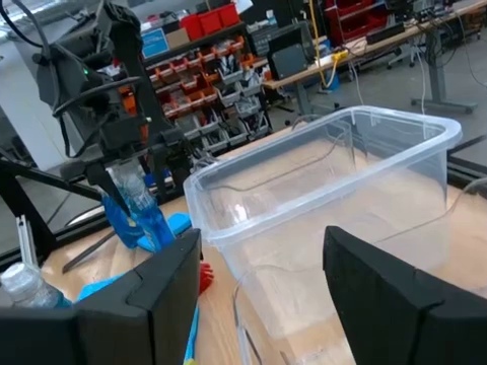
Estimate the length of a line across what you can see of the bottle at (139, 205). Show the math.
Real span ≈ 3.6 cm
Edge pixels: (131, 210), (154, 199)
Span in the image = √((154 - 131)² + (210 - 199)²) = 25 px
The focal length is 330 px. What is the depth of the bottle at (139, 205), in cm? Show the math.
Distance = focal length · real span / span in the image = 330 · 3.6 / 25 = 47.5 cm
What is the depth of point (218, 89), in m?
2.31
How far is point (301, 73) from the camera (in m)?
2.30
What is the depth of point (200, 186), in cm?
41.5
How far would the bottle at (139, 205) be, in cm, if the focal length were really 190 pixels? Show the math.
Distance = focal length · real span / span in the image = 190 · 3.6 / 25 = 27.4 cm
